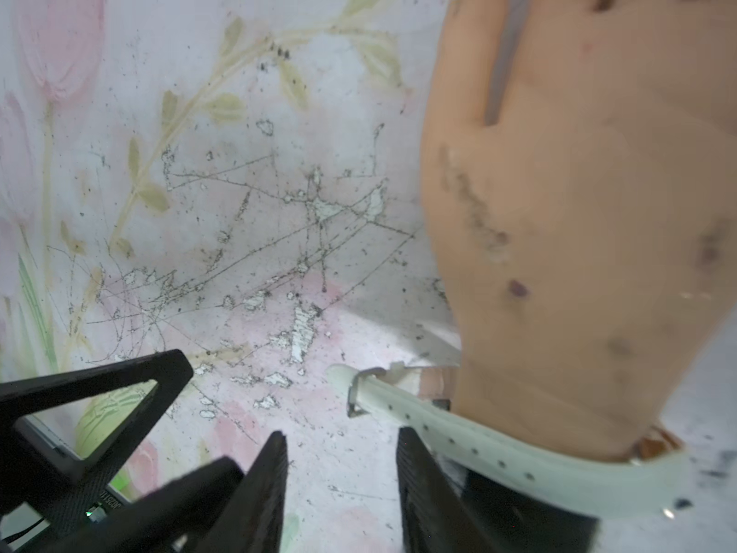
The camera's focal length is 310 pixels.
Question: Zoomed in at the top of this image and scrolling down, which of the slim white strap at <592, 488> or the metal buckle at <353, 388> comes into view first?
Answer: the metal buckle

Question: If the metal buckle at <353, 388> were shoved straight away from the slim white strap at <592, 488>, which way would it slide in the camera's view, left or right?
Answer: left

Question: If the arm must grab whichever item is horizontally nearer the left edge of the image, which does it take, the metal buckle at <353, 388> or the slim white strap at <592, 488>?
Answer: the metal buckle

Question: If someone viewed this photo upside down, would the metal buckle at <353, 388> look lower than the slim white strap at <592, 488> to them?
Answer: yes

